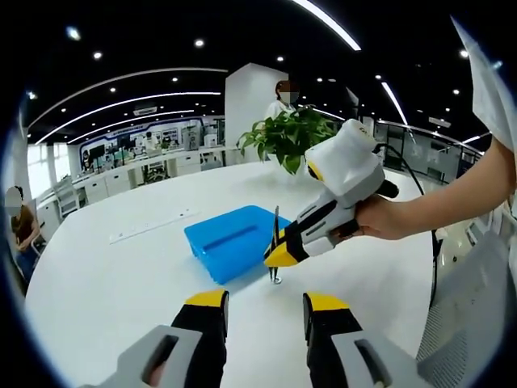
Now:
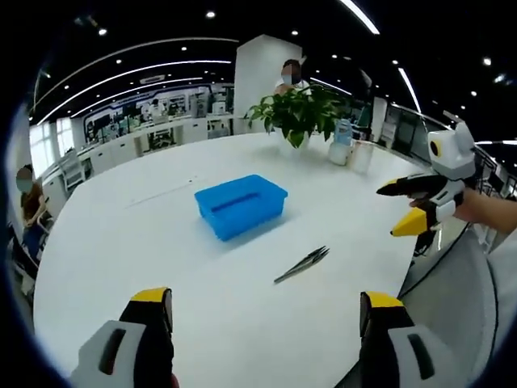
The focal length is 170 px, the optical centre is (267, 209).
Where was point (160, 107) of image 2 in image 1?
[153, 140]
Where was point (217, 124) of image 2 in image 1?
[210, 156]
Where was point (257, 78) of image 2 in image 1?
[246, 107]
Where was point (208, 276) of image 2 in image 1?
hidden
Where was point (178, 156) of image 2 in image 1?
[171, 188]
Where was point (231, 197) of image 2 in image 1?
[226, 232]
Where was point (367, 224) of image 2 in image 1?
[380, 246]
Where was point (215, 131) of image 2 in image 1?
[208, 164]
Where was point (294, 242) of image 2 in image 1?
[303, 280]
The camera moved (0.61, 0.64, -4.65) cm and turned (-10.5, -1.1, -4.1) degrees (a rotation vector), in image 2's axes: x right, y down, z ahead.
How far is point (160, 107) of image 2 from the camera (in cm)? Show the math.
Match in image 1: (153, 140)
Lens distortion: too large to triangulate
Depth ≈ 333.2 cm
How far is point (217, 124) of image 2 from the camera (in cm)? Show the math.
Match in image 1: (210, 156)
Lens distortion: too large to triangulate
Depth ≈ 319.5 cm
